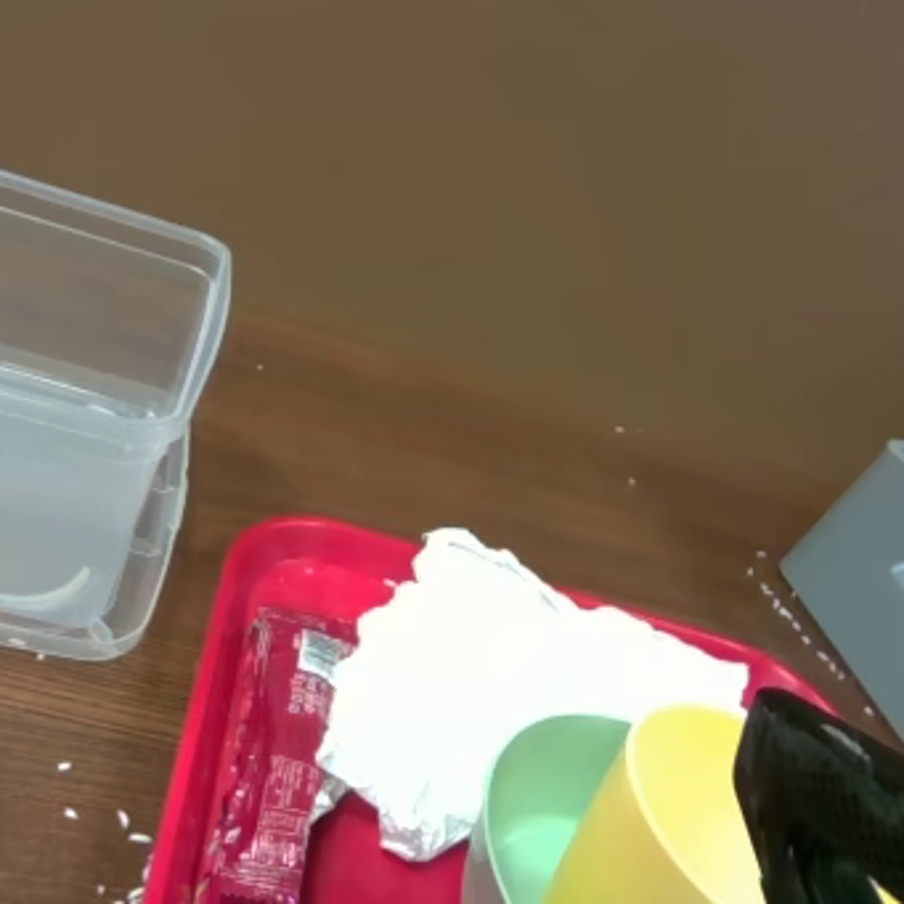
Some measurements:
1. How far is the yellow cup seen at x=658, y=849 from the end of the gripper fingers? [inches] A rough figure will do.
Around 6 in to the yellow cup seen at x=658, y=849.
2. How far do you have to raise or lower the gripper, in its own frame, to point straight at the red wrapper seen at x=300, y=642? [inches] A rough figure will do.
The up/down move of the end effector in its own frame that lines it up with the red wrapper seen at x=300, y=642 is 6 in down.
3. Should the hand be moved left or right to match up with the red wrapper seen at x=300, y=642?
Left, as far as I can tell.
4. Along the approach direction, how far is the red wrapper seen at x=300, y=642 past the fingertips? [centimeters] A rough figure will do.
Still 19 cm.
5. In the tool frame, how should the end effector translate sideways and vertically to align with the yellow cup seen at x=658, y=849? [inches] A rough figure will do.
Aligning the claw with the yellow cup seen at x=658, y=849 in the gripper's own frame takes 3 in right and 4 in down.
